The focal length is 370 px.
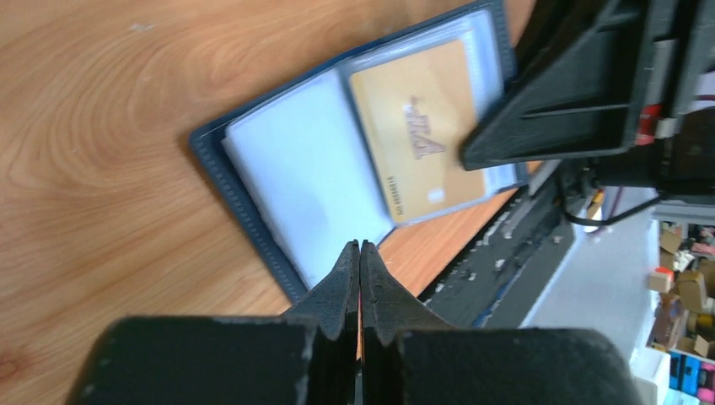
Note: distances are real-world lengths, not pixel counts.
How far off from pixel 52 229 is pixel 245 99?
0.09 metres

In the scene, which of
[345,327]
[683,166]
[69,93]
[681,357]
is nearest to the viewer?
[345,327]

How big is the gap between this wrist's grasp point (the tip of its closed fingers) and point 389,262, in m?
0.09

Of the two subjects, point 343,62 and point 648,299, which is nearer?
point 343,62

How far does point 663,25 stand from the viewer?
153 millimetres

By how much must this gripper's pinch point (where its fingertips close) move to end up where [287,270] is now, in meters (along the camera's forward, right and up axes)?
(0.031, -0.037, -0.014)

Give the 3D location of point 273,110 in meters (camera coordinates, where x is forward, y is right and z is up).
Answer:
(0.160, -0.040, 0.042)

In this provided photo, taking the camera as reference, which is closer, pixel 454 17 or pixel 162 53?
pixel 162 53

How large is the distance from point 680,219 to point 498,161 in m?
0.70

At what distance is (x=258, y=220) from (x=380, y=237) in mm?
79

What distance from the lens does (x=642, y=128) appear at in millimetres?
177

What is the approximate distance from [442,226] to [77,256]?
0.21 metres

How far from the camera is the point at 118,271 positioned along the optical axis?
0.14m

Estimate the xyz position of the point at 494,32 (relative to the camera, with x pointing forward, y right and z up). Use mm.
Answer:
(164, 59, 79)

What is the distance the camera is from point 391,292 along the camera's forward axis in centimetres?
9.3

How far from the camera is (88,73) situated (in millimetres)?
126

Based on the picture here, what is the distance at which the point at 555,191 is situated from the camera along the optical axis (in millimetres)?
392

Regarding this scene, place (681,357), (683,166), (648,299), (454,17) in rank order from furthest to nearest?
(681,357) > (648,299) > (683,166) > (454,17)

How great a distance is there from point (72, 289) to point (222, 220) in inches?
2.27

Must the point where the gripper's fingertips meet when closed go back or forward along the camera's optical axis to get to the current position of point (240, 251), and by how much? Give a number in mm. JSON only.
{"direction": "forward", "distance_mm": 19}

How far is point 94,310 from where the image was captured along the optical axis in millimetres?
133

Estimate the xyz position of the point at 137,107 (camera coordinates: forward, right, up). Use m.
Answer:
(0.136, -0.085, 0.037)

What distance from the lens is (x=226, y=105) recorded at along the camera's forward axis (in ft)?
0.52

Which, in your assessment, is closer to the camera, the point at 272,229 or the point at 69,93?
the point at 69,93

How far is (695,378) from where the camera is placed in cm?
328.7

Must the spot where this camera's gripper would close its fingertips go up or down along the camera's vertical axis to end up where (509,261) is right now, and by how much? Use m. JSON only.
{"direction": "down", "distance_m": 0.034}

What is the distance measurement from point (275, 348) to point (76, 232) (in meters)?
0.13
